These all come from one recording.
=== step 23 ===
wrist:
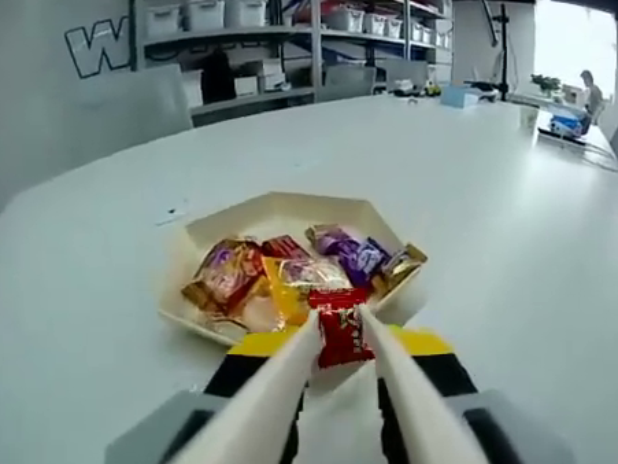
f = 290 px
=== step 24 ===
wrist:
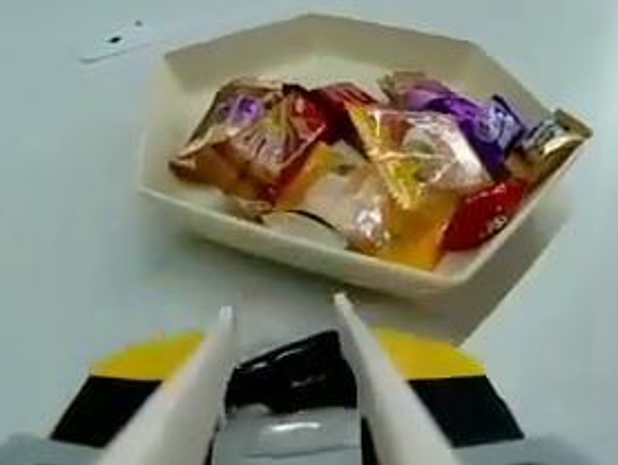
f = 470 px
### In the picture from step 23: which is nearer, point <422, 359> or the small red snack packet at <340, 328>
Point <422, 359>

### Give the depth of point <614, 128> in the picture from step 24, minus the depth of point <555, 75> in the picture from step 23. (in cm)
-280 centimetres

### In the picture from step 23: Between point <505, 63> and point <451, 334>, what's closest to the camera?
Point <451, 334>

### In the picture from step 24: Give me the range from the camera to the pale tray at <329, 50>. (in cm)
Roughly 29 centimetres

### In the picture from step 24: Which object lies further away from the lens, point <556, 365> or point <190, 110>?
Point <190, 110>

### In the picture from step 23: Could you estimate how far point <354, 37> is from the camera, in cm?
Roughly 249 centimetres

